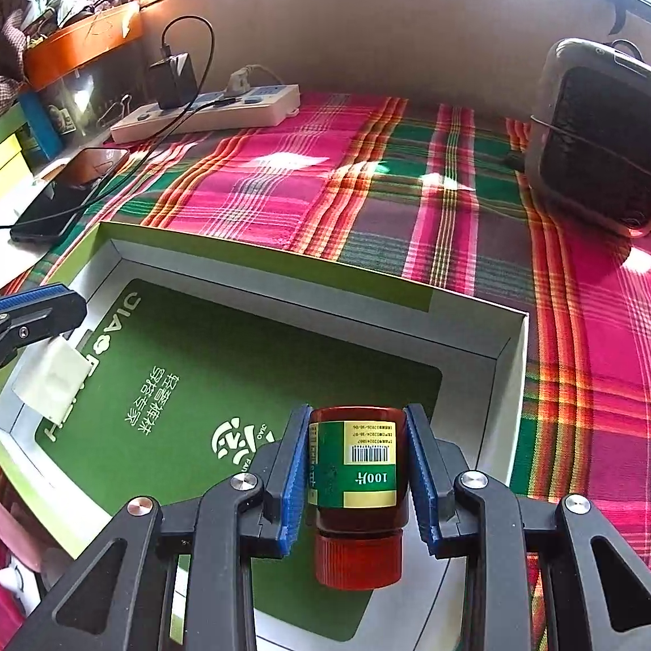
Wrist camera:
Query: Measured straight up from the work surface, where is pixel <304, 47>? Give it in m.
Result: 0.057
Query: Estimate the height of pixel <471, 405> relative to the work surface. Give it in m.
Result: 0.000
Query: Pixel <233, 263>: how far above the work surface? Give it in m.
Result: 0.024
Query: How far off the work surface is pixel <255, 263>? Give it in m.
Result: 0.027
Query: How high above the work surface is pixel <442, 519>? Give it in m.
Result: 0.055
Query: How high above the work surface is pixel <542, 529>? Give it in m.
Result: 0.057
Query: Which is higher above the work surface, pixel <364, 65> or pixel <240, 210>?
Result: pixel <364, 65>
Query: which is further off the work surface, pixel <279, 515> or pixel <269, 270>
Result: pixel <279, 515>
